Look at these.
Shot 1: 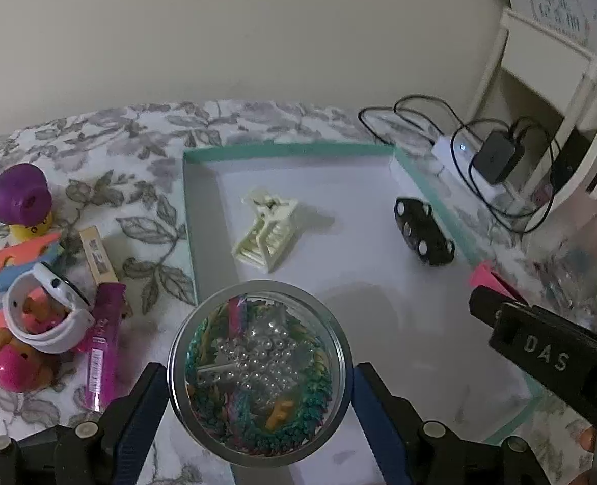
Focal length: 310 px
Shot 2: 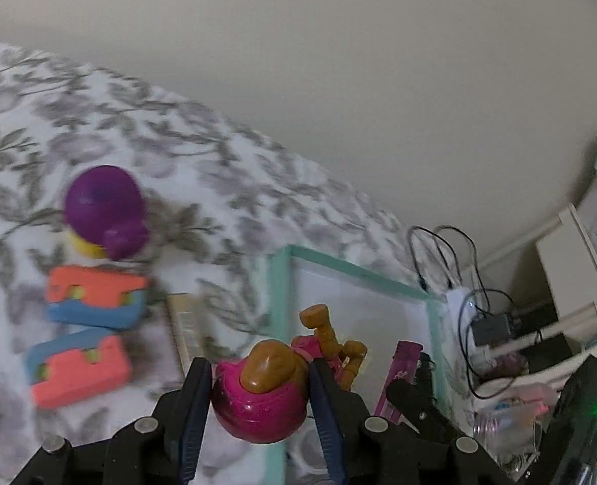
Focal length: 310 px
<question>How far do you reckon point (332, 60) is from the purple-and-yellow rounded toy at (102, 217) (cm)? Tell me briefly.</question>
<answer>Around 33.4 cm.</answer>
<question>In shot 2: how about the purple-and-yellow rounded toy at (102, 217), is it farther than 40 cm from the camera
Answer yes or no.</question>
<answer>no</answer>
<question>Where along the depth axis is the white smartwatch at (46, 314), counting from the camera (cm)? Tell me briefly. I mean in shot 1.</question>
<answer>15.2 cm.</answer>
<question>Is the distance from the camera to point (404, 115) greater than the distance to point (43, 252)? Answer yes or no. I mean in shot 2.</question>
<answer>yes</answer>
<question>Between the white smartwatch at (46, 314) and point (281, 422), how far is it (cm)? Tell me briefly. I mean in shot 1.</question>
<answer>approx 16.9 cm</answer>
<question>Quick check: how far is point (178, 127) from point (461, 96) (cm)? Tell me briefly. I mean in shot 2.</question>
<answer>I get 37.9 cm.</answer>
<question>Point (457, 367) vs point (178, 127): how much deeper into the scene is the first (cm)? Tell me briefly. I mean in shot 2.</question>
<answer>My estimate is 8.6 cm.</answer>
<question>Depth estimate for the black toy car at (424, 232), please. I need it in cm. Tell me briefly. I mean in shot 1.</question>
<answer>About 25.2 cm.</answer>
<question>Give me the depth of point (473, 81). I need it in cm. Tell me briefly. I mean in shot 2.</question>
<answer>34.9 cm.</answer>
